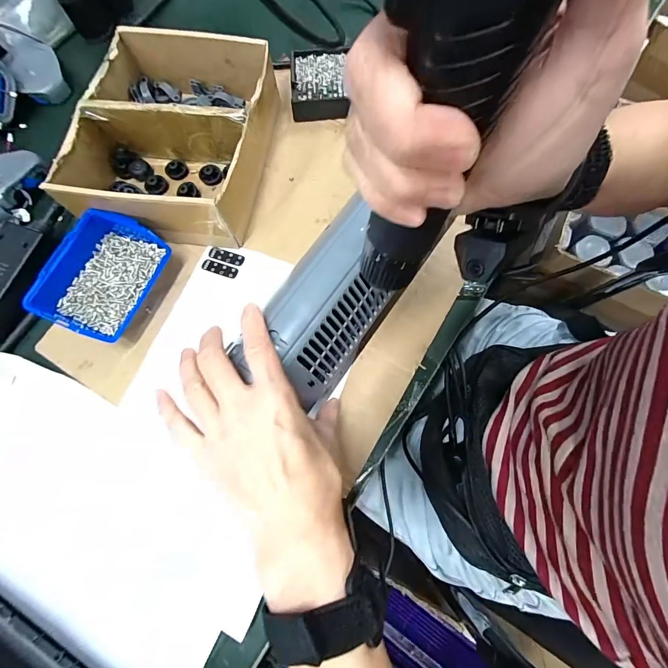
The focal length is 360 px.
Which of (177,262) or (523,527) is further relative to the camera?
(177,262)

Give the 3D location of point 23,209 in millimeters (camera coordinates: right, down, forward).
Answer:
(-336, -135, 392)

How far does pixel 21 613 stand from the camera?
0.279 m

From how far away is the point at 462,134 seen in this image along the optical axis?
10.9 centimetres

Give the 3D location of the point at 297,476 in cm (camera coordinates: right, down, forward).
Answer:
(-2.1, 8.0, 20.0)

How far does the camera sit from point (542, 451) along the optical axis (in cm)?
31.7

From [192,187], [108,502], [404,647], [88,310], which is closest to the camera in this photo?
[108,502]

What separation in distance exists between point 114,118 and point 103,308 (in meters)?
0.190

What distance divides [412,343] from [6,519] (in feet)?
1.256

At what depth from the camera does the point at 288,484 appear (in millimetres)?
198

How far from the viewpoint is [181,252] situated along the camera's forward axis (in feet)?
1.210

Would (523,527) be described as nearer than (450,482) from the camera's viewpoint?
Yes

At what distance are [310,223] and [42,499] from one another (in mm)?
353

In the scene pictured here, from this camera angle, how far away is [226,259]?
1.197 feet

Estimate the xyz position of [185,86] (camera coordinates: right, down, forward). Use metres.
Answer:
(-0.176, -0.291, 0.425)

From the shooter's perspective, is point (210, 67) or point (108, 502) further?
point (210, 67)

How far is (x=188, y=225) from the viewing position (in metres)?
0.342

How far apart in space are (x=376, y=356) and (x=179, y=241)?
0.762 ft

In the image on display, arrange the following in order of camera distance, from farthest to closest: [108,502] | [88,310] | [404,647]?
[404,647], [88,310], [108,502]

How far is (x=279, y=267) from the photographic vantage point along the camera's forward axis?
0.361m

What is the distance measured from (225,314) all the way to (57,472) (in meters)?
0.202

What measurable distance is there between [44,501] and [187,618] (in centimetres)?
16.3

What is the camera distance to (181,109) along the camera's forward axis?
1.107 ft
